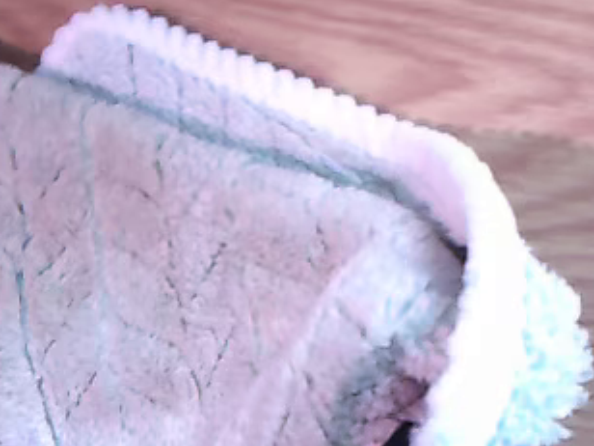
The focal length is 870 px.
Measure the spot at <164, 116> to the spot at <587, 209>, straight line. [cm] 11.1 centimetres
What depth would a depth sensor at the camera report for the spot at <365, 29>, in cm? 20.8 centimetres
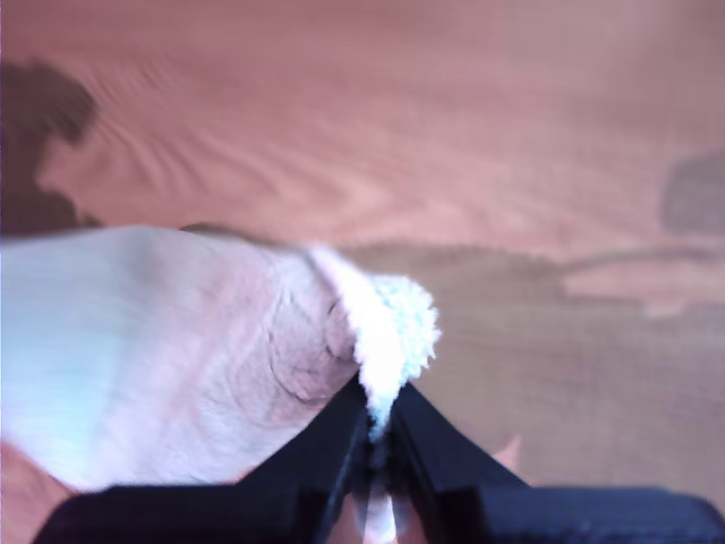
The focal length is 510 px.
Measure the spot at <363, 224> to the spot at <418, 228>, straight line. [cm] 2.4 centimetres
What depth would a depth sensor at the camera report for the spot at <363, 224>, in cm? 21.6 centimetres
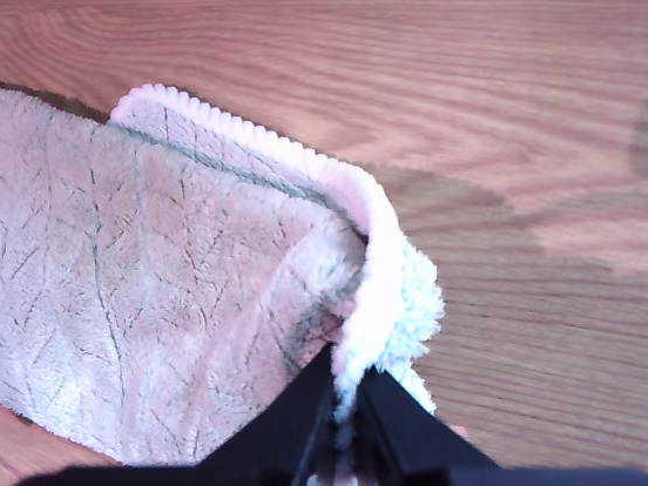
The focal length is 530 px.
Measure the spot at <127, 316> to the spot at <251, 289>, straight line. [cm] 5.9 centimetres
What depth would a depth sensor at the camera report for the spot at <310, 93>, in cm? 20.7 centimetres
